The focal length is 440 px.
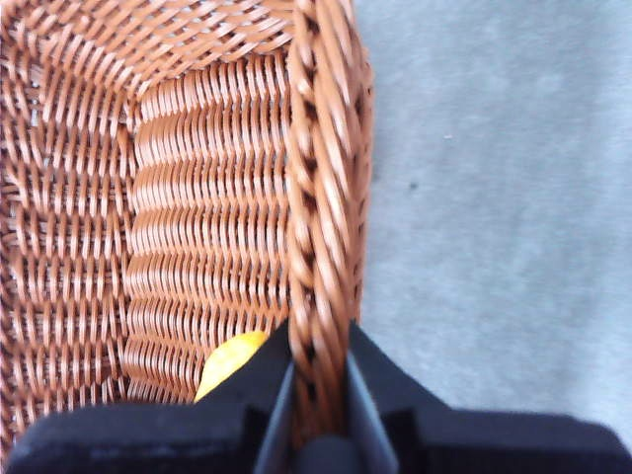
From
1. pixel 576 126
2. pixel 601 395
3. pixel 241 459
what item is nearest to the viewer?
pixel 241 459

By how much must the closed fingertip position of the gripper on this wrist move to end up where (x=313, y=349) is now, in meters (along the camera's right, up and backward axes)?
(-0.002, 0.000, 0.032)

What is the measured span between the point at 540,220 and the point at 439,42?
11.9 cm

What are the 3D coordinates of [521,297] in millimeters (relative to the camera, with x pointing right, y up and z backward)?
(98, -31, -222)

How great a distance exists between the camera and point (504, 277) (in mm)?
227

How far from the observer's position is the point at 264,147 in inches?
8.07

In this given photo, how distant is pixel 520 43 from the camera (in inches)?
9.45

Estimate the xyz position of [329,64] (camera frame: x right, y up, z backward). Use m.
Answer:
(0.001, 0.039, -0.103)

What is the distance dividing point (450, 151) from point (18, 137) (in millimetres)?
229

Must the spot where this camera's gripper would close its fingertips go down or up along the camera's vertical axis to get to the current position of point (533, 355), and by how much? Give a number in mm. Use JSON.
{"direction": "down", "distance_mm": 32}

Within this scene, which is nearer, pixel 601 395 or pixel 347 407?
pixel 347 407

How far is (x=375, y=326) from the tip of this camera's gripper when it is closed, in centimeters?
12.5

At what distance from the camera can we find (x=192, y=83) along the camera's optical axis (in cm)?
23.4

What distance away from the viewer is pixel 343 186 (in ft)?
0.331

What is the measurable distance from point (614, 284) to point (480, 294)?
59 millimetres

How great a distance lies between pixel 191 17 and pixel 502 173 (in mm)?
169

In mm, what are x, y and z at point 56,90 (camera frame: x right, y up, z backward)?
(-143, 78, -239)

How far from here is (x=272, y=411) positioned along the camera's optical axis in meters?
0.079

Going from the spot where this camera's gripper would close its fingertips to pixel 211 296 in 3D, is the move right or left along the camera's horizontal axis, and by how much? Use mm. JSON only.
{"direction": "left", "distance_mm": 55}

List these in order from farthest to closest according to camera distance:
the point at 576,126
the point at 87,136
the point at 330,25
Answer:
the point at 87,136 > the point at 576,126 > the point at 330,25

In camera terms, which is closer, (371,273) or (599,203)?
(599,203)

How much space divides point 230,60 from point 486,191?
14.7cm

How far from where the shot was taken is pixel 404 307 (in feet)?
0.812

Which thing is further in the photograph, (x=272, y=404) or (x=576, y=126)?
(x=576, y=126)

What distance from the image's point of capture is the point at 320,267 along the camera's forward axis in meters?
0.100

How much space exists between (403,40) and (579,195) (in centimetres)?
13.6

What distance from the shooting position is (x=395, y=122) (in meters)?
0.266
